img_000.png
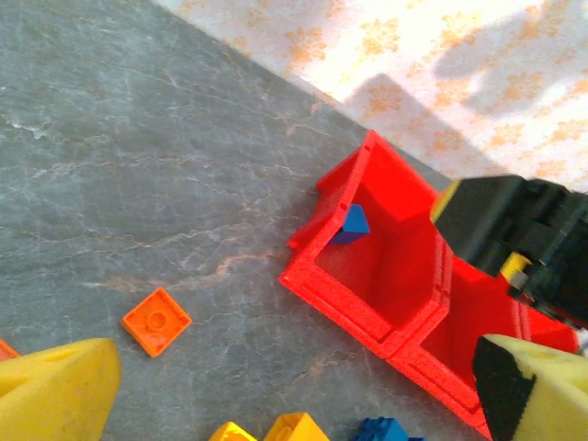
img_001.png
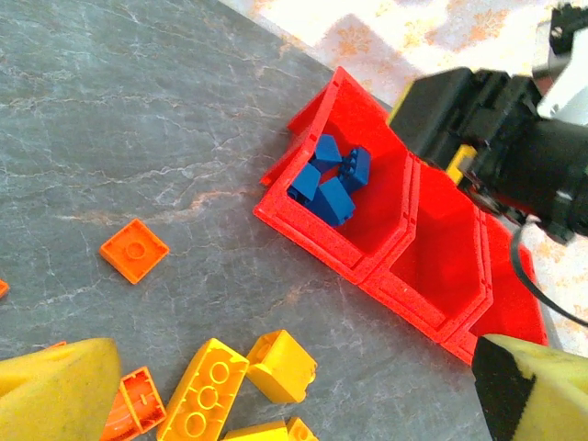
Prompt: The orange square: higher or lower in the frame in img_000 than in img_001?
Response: lower

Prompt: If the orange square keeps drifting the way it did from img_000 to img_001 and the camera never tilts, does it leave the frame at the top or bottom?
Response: top

